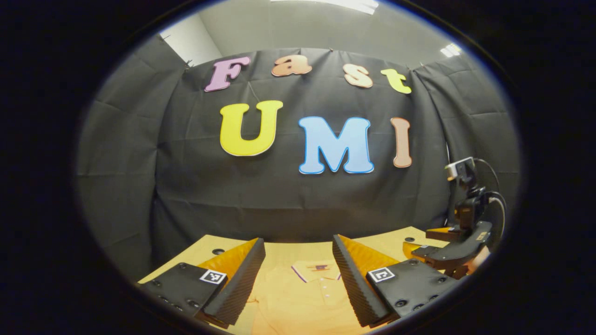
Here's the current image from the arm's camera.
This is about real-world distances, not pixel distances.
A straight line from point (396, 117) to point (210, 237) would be 131.4 centimetres long.
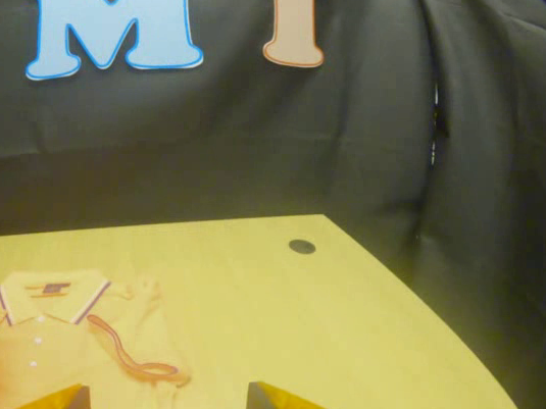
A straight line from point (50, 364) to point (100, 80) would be 56.1 centimetres long.
